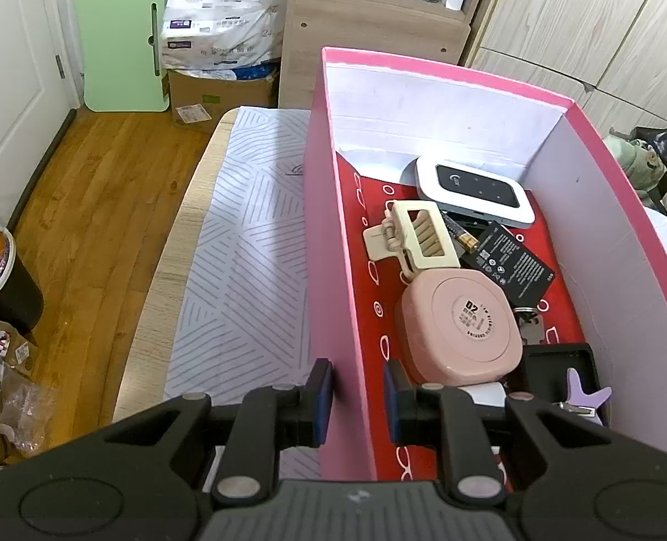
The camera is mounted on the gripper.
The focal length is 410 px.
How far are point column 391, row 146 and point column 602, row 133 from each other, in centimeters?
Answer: about 110 cm
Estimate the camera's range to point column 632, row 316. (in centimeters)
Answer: about 22 cm
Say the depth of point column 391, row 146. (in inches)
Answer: about 12 in
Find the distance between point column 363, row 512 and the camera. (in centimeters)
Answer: about 5 cm
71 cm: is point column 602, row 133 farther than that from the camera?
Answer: yes
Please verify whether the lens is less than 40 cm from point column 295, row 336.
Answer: yes
